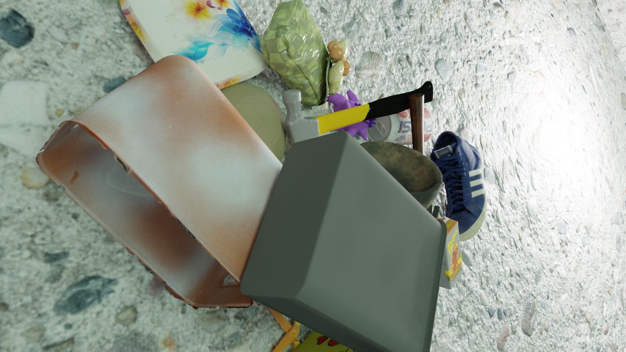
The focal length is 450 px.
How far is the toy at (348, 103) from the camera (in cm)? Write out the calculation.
Edge pixels: (332, 94), (365, 140)
Physical size ≈ 10.4 cm
Size in the image = √((365 - 332)² + (140 - 94)²) = 57 px
Depth = focal length × physical size / size in the image = 450 × 10.4 / 57 = 82.1 cm
